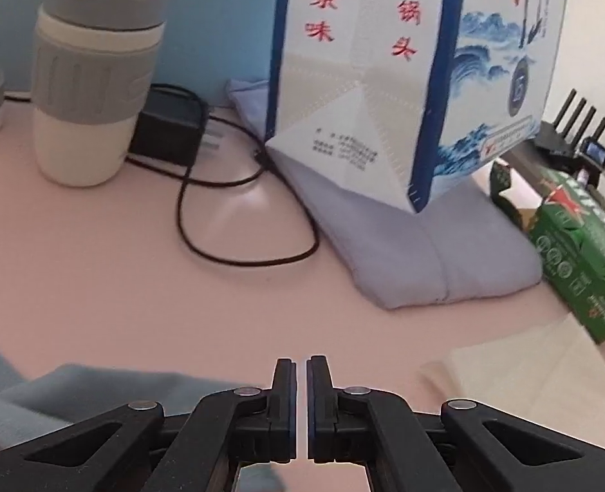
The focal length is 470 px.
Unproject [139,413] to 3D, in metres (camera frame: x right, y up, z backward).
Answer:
(-0.031, -0.032, -0.085)

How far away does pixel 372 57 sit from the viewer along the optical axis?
300 millimetres

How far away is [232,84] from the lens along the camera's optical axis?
0.431m

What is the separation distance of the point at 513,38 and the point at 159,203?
283 millimetres

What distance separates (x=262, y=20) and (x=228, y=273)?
0.784ft

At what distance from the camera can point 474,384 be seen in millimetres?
267

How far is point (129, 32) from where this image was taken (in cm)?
23.2

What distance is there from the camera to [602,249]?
0.421 metres

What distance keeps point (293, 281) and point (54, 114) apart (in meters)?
0.187

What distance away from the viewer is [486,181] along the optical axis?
1.654 feet

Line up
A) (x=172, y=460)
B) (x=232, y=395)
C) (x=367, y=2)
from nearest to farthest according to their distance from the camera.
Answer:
1. (x=172, y=460)
2. (x=232, y=395)
3. (x=367, y=2)

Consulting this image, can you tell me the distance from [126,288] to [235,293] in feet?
0.219

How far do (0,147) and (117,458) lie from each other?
1.045 feet

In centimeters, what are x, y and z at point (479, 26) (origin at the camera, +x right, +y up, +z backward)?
(10.8, 13.5, -26.0)

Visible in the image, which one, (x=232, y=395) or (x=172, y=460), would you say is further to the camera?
(x=232, y=395)

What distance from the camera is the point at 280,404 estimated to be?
9.8 cm

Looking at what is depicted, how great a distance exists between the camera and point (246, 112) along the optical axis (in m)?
0.423

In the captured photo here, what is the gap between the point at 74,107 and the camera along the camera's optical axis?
0.250 m

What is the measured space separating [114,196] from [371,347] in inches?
7.86

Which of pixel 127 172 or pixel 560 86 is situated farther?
pixel 560 86

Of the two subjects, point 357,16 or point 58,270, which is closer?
point 58,270

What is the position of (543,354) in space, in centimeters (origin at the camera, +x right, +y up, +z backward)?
(17.7, -7.9, -31.4)

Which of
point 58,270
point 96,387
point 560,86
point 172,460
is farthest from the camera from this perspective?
point 560,86
